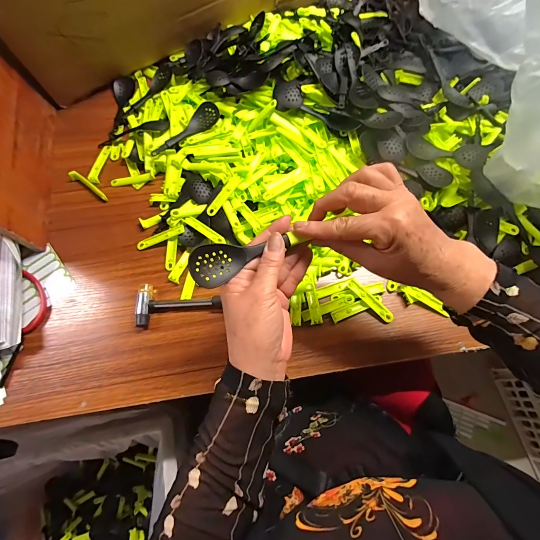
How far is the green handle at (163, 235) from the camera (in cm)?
45.9
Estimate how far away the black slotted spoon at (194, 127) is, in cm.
49.4
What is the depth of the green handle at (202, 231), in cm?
45.6
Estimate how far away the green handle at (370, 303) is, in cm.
42.4
